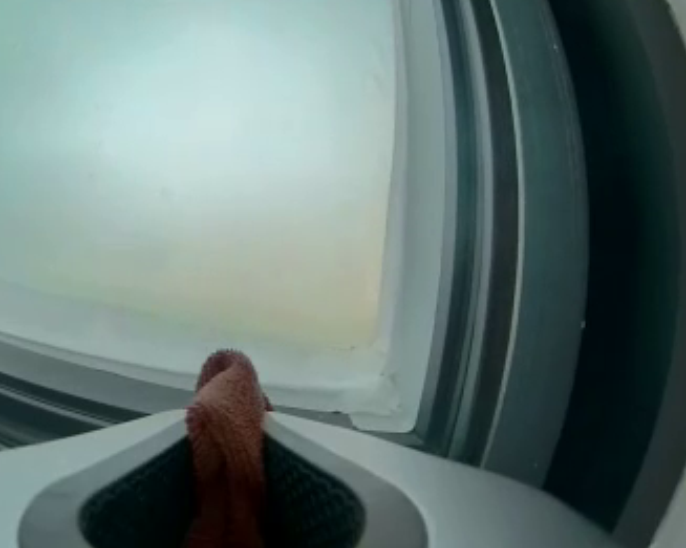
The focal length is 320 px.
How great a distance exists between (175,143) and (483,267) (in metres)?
0.17

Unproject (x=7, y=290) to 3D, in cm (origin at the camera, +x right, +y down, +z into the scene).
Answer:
(-20.6, 1.4, 12.7)

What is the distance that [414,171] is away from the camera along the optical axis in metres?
0.17

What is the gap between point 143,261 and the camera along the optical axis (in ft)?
0.50

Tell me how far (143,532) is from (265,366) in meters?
0.11

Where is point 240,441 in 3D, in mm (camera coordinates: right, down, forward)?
(-27, 48, 82)

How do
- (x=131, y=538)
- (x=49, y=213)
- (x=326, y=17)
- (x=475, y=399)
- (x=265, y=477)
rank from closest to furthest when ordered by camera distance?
(x=131, y=538) → (x=265, y=477) → (x=475, y=399) → (x=49, y=213) → (x=326, y=17)

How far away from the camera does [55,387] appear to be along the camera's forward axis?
9.8cm

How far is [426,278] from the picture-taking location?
6.25 inches

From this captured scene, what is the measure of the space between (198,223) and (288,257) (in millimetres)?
53

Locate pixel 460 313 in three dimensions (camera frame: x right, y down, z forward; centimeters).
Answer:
(4.7, 1.6, 13.1)

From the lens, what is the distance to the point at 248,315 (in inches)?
6.52

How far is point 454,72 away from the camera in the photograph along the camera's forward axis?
0.14 meters

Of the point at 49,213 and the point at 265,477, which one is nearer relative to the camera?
the point at 265,477

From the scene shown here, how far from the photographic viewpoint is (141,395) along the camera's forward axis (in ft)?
0.39

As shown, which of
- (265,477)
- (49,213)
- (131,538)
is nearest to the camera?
(131,538)

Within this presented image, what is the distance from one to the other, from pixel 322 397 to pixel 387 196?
0.374 feet

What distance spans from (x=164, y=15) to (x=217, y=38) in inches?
1.77

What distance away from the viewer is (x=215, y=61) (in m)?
0.16

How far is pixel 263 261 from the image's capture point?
168 millimetres

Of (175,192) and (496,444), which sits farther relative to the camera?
(175,192)

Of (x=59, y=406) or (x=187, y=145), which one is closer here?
(x=59, y=406)

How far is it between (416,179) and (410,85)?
0.196ft
